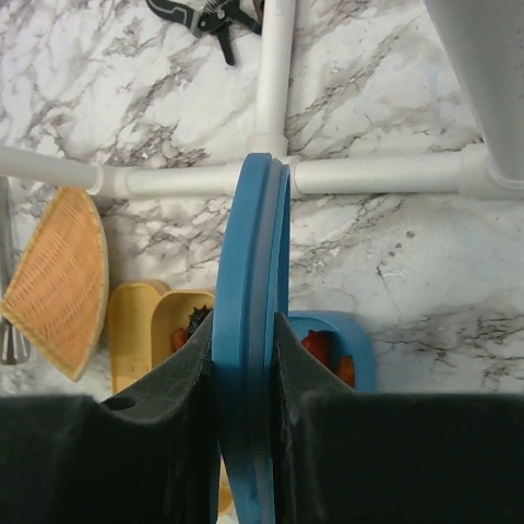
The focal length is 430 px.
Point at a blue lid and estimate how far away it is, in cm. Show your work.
Pixel: (254, 262)
Endpoints: (212, 335), (272, 339)
Size in pixels = sqrt((272 - 212)**2 + (339 - 335)**2) = 60 px
True size ~ 1.5 cm
Distance from the camera = focal length * true size / size in pixels = 430 * 1.5 / 60 = 10.8 cm
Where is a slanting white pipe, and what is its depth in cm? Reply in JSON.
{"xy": [269, 139], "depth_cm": 34.2}
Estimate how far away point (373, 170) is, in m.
0.30
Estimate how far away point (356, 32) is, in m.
0.33
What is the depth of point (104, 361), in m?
0.50
